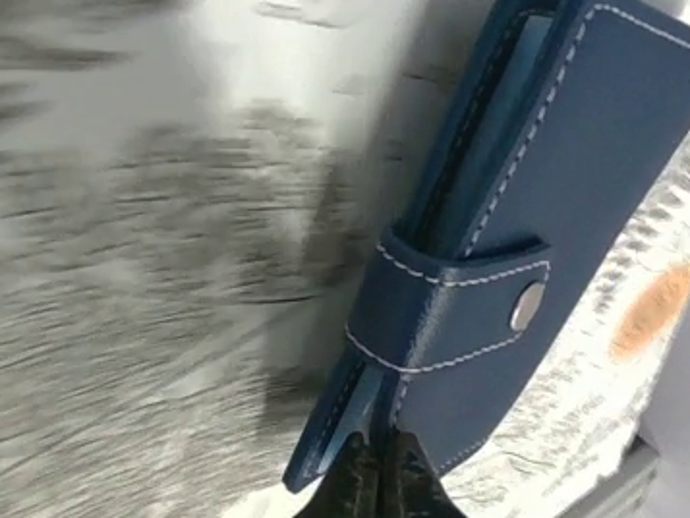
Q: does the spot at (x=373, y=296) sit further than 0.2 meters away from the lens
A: No
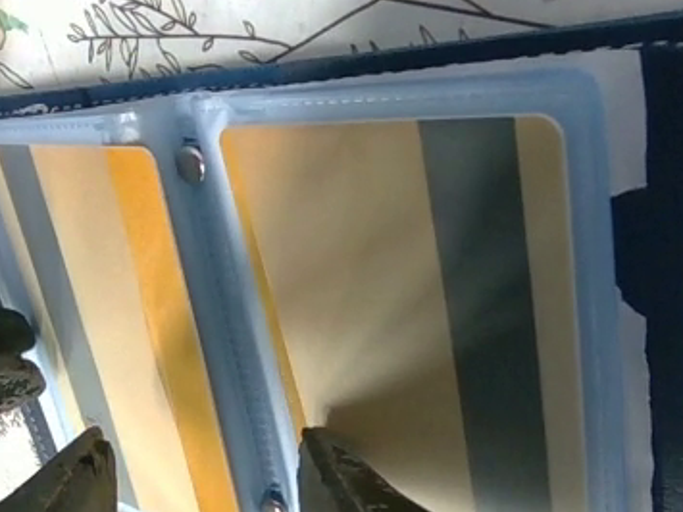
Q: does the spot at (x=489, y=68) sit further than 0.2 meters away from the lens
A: No
